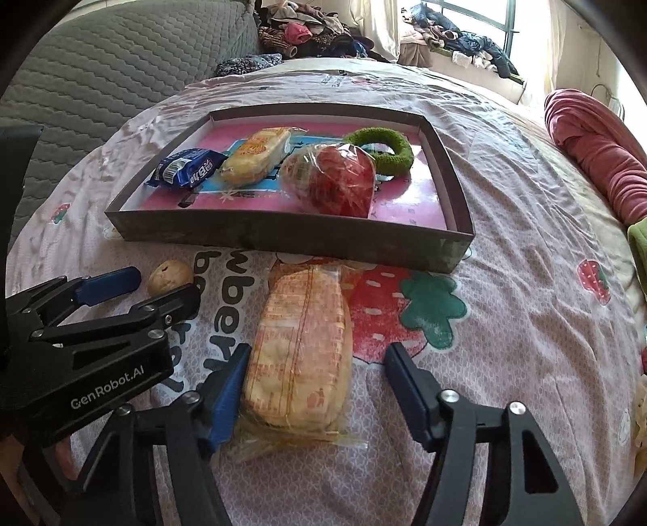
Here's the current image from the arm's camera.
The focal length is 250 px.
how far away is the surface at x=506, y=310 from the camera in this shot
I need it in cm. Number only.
12.9
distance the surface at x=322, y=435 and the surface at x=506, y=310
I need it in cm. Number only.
13.5
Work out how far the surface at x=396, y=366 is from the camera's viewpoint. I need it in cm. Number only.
10.0
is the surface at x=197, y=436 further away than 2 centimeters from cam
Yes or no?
yes
